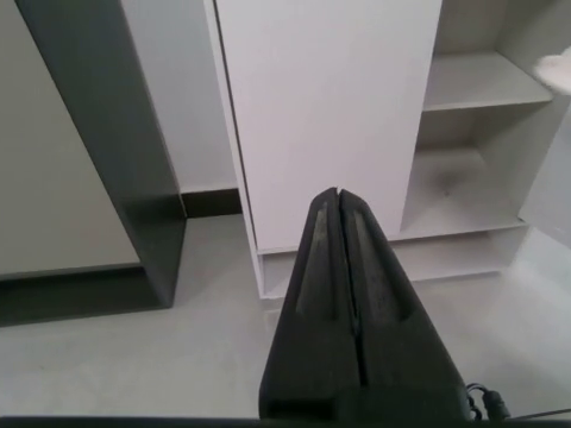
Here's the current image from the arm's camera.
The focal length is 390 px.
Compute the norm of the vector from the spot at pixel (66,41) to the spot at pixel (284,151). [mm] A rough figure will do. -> 223
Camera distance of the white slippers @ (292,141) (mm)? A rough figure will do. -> no white slippers in this image
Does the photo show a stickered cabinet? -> no
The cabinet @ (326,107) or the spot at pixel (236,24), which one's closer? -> spot at pixel (236,24)
